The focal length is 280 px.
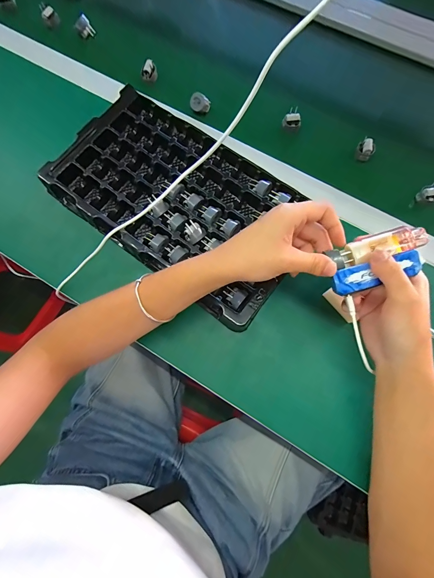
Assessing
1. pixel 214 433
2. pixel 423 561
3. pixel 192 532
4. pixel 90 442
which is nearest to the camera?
pixel 423 561

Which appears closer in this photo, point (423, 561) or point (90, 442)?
point (423, 561)

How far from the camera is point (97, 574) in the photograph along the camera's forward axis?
0.223 m

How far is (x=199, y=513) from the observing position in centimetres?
40.9

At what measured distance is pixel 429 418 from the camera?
26.6 cm

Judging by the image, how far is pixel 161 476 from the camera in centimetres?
41.7

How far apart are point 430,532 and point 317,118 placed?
74.6 centimetres

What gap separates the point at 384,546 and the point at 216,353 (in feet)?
0.834

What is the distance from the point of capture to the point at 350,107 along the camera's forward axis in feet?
2.112

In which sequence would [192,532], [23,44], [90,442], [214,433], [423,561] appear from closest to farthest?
[423,561] < [192,532] < [90,442] < [214,433] < [23,44]

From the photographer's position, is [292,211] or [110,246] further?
[110,246]

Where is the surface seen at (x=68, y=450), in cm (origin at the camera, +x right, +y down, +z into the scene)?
(-23.9, 26.0, 45.5)

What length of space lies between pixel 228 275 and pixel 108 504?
0.262 meters

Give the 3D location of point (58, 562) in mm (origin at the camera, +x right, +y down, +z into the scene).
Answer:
(-121, 207, 214)

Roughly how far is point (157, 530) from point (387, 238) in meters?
0.370

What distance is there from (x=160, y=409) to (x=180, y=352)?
0.699 ft

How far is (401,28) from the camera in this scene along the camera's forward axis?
564 millimetres

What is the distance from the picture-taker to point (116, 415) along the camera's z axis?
46.7 cm

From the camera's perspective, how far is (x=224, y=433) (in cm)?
51.5

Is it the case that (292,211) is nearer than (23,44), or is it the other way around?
(292,211)

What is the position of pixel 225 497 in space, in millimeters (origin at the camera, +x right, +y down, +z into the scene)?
(13, 325, 440)

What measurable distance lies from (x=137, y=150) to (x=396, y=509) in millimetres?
529

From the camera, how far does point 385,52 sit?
1.928ft
